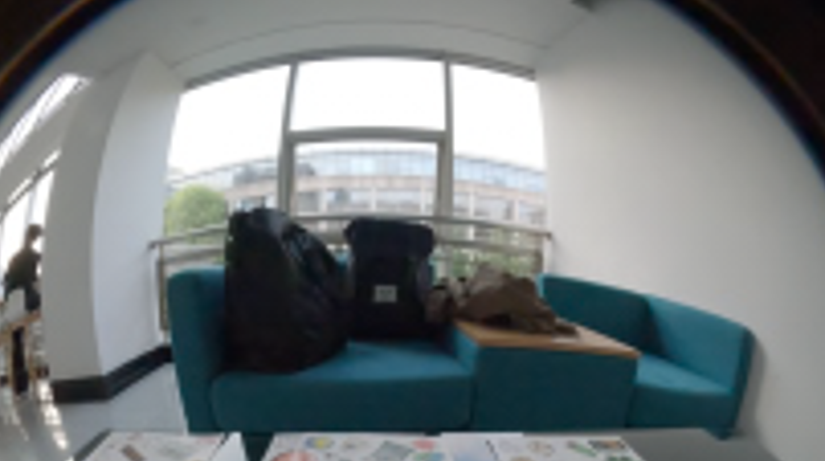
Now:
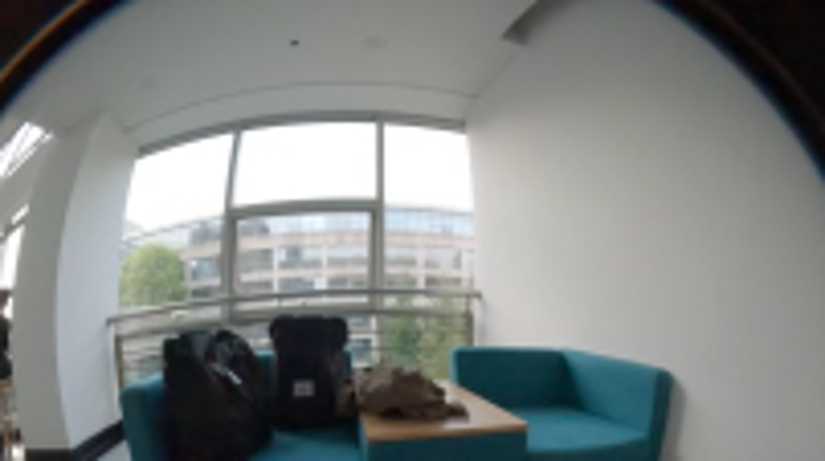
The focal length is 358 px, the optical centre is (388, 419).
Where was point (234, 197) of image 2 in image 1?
[292, 124]
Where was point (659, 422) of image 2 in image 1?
[741, 380]
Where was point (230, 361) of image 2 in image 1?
[305, 253]
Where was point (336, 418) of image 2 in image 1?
[426, 325]
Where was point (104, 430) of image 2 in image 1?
[140, 357]
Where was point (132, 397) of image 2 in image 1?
[183, 286]
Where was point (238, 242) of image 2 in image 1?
[295, 168]
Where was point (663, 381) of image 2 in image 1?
[747, 340]
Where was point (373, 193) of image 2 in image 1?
[442, 125]
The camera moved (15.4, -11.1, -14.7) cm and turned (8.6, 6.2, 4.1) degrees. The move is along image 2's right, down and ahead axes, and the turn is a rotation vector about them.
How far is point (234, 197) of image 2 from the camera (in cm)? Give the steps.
Same point in image 1: (292, 124)
Lens distortion: too large to triangulate
Estimated depth ≈ 248.0 cm
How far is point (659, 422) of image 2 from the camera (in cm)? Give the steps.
Same point in image 1: (741, 380)
Lens distortion: too large to triangulate
Estimated depth ≈ 106.2 cm
